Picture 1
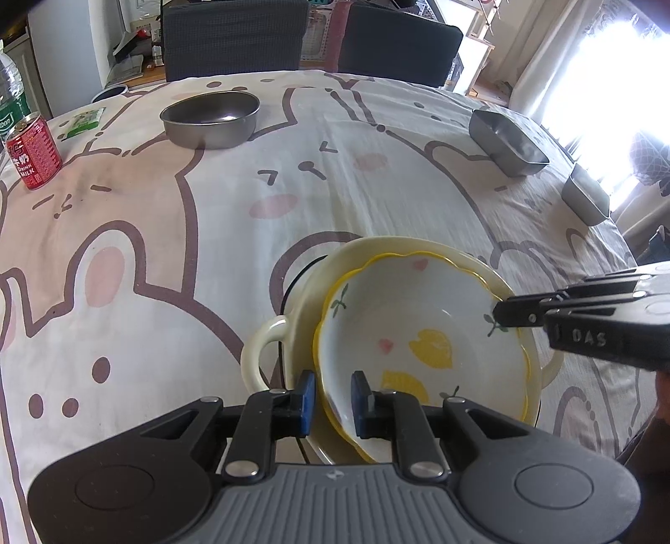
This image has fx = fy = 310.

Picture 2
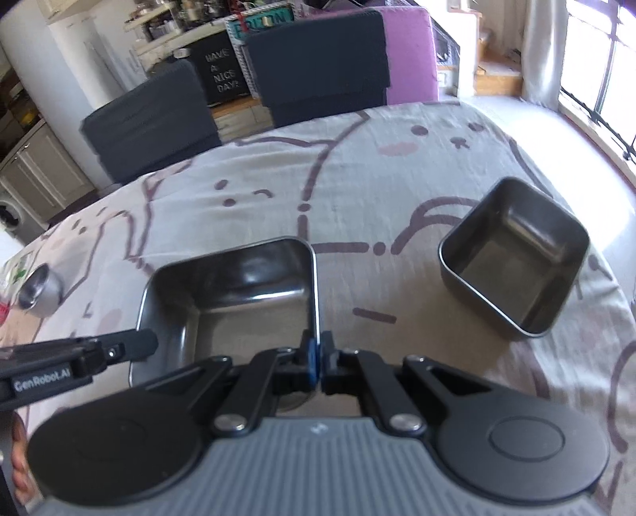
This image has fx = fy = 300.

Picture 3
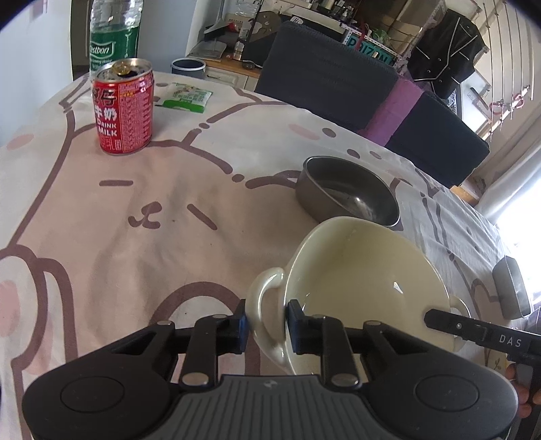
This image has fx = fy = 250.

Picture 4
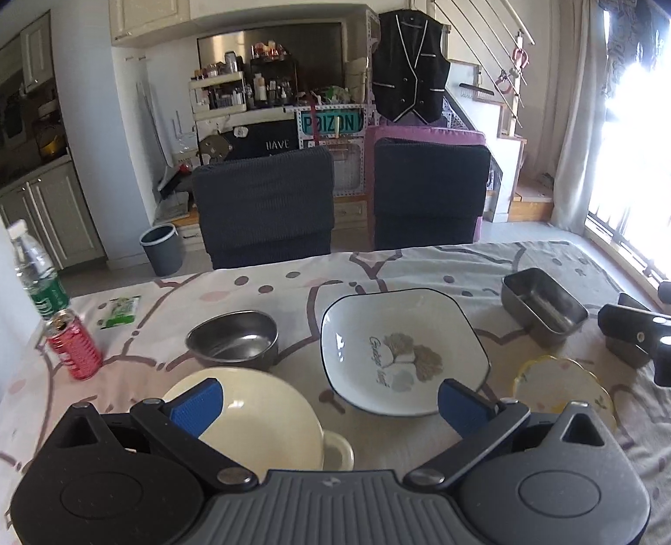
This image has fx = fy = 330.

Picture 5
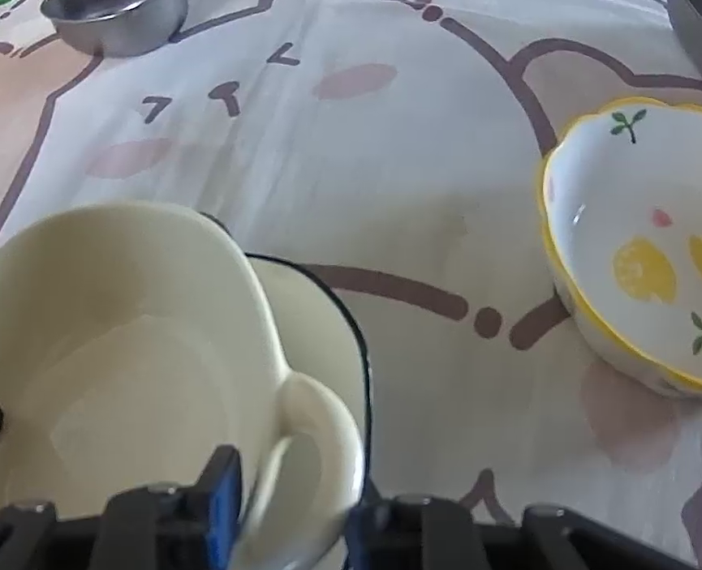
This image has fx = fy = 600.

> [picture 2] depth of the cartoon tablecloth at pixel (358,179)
Maybe 0.324 m.
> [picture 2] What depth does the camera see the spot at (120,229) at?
The camera is 0.375 m from the spot at (120,229).
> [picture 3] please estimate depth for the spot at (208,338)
The spot at (208,338) sits about 0.082 m away.
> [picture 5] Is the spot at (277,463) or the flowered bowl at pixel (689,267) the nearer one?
the spot at (277,463)
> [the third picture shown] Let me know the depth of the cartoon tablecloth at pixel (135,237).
Roughly 0.192 m from the viewpoint.
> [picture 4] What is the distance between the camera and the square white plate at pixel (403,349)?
I'd estimate 0.412 m.
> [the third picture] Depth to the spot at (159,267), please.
It's roughly 0.188 m from the lens.
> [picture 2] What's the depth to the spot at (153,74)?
The spot at (153,74) sits about 1.399 m away.
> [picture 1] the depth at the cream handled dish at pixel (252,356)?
About 0.152 m from the camera.
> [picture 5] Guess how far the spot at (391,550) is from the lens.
Estimated at 0.090 m.
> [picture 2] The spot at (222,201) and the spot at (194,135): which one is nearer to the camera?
That's the spot at (222,201).
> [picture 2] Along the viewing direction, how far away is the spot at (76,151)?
It's 1.541 m away.
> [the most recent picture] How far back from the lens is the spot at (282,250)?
0.290 m.
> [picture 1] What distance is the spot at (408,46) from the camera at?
I'd say 0.728 m.
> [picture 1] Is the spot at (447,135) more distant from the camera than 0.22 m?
Yes.
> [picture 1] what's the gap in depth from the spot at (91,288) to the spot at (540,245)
It's 0.131 m farther away.
